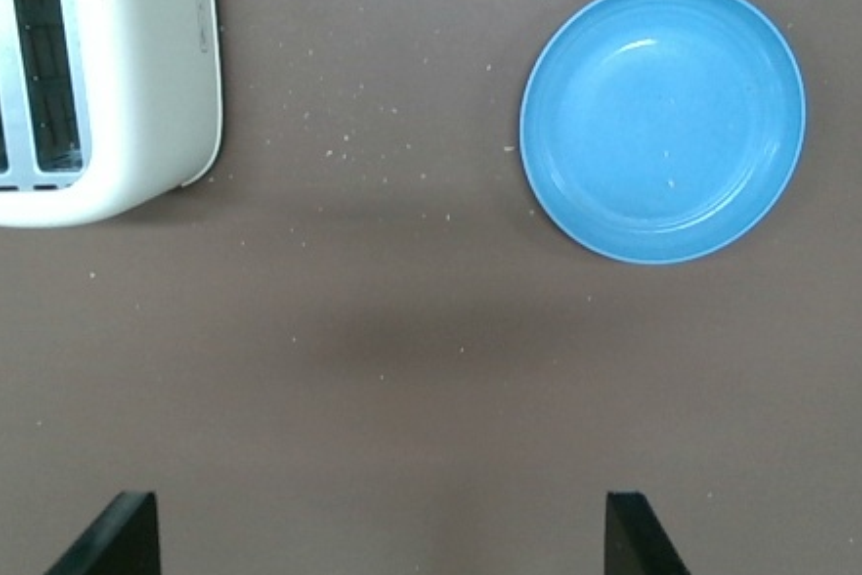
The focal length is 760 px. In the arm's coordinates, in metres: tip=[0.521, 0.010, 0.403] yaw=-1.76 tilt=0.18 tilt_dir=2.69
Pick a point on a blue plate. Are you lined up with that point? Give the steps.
Blue plate: pixel (663, 106)
Spot straight below the gripper: (444, 159)
Offset right in the image ≈ 0.158 m
Offset up in the image ≈ 0.037 m
Image right, in the arm's axes = (cos(yaw), sin(yaw)) = (cos(-1.76), sin(-1.76)) = (-0.188, -0.982)
Image up, in the arm's axes = (-sin(yaw), cos(yaw)) = (0.982, -0.188)
Move = offset right * image right + offset up * image up = 0.158 * (-0.188, -0.982) + 0.037 * (0.982, -0.188) = (0.007, -0.162) m
Target = tip + move = (0.521, 0.010) + (0.007, -0.162) = (0.528, -0.152) m
Distance to move = sqrt(0.007^2 + (-0.162)^2) = 0.162 m
Lined up (within 0.02 m)? 0.162 >= 0.02, so no
